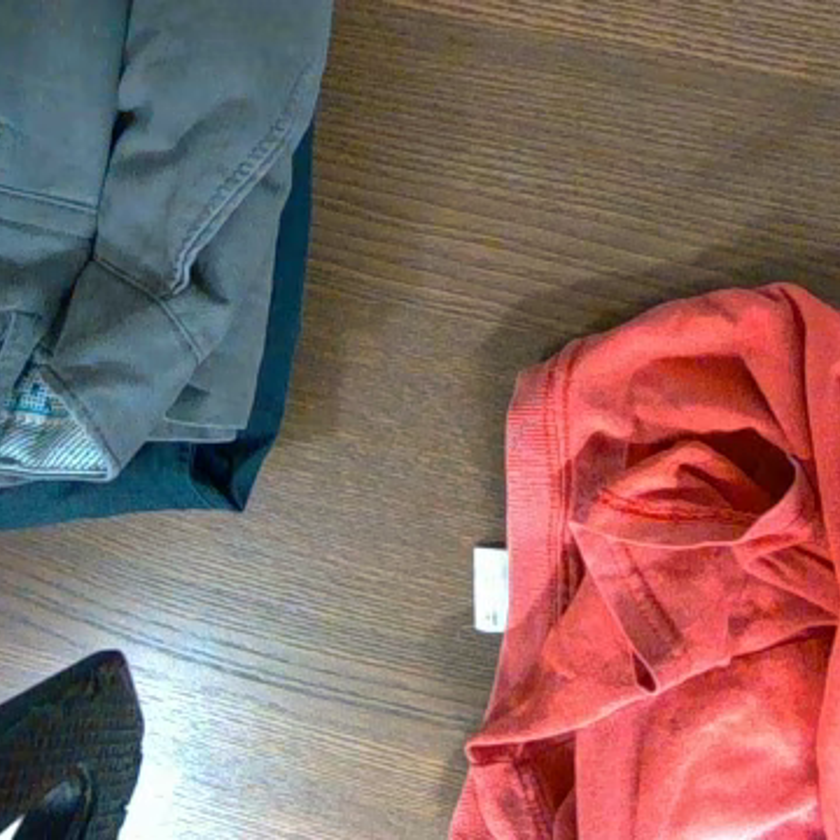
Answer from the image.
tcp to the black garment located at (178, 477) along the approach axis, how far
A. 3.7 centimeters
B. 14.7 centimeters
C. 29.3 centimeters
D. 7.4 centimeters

B.

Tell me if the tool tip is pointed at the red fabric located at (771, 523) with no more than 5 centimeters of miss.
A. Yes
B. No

B.

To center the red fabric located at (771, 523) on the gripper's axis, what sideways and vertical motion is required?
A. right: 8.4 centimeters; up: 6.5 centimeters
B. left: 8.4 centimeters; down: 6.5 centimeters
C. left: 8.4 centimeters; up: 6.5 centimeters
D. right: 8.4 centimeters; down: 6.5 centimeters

D.

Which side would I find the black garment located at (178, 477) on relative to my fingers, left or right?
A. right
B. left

B.

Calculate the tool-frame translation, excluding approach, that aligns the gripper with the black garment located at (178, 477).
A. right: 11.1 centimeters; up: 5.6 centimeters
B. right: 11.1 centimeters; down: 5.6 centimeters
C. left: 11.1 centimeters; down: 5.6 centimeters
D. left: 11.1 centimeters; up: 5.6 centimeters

C.

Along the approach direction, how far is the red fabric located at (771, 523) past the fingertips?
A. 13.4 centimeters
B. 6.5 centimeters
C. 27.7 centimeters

A.

